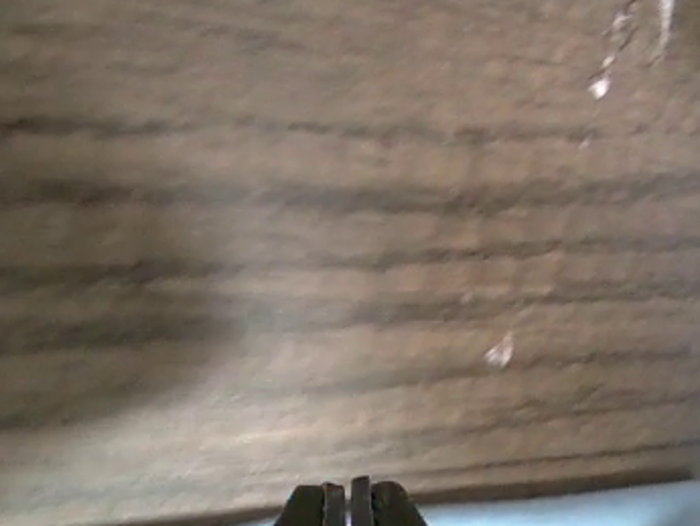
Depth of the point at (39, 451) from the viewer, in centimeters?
10.5 centimeters

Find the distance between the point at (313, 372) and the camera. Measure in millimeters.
121 millimeters

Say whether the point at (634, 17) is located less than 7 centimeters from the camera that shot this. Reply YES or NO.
NO

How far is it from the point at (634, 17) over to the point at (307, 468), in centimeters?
9.0 centimeters

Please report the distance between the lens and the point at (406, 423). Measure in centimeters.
13.2 centimeters

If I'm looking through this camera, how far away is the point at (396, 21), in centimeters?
11.1 centimeters

